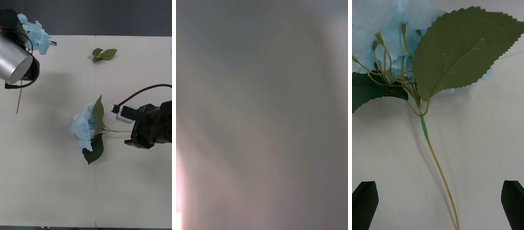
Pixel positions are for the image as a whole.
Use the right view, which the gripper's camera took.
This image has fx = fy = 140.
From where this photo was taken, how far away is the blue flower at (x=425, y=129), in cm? 19.4 cm
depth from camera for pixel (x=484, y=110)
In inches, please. 7.9 in
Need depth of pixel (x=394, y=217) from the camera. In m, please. 0.184 m
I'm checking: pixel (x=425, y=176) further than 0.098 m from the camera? yes
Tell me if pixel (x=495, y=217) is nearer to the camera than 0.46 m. yes
